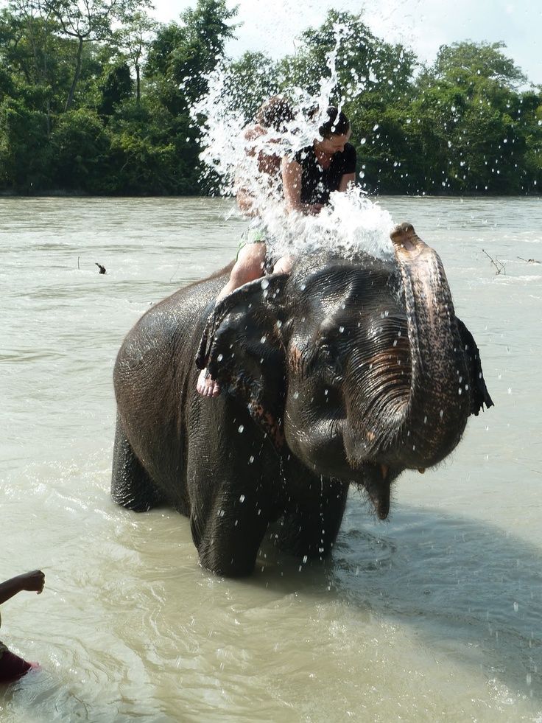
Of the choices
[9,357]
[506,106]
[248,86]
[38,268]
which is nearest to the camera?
[9,357]

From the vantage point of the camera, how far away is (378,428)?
8.57 ft

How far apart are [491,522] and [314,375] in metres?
1.93

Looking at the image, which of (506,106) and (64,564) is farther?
(506,106)

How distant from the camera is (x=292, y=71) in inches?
1350

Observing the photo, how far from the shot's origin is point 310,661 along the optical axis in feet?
10.7

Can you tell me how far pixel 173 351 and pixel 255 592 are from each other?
1054mm

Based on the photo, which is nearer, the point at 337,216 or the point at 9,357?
the point at 337,216

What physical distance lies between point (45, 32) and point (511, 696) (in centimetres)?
5323

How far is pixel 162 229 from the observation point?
2298cm

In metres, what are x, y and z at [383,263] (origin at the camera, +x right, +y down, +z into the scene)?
(0.36, -0.32, 3.08)

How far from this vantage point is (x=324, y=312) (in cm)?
299

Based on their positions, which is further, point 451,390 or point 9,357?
point 9,357

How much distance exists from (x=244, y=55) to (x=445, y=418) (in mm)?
39092

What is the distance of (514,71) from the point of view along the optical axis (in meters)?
78.3

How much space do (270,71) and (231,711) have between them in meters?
35.7

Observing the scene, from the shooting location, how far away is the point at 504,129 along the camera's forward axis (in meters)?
51.1

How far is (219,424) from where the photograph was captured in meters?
3.49

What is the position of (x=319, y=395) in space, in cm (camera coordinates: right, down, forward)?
(15, 11, 297)

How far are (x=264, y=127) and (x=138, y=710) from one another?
2.69m

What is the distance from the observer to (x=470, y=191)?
49344mm

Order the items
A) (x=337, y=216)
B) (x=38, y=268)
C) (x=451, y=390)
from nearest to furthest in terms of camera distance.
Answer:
(x=451, y=390)
(x=337, y=216)
(x=38, y=268)

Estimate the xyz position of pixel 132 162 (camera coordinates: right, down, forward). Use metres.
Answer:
(-6.38, -9.19, 43.75)
